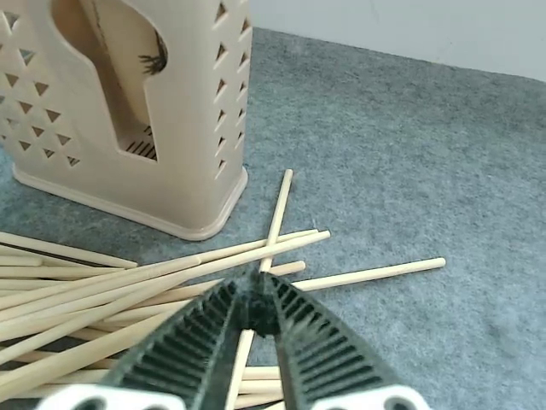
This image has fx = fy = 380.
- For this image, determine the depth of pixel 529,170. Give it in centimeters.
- 31 cm
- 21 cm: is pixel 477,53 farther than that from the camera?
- yes
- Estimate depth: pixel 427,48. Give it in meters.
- 0.41 m
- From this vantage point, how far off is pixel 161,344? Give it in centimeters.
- 9 cm
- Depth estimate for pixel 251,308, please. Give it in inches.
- 4 in
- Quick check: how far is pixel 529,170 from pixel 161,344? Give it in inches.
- 13 in
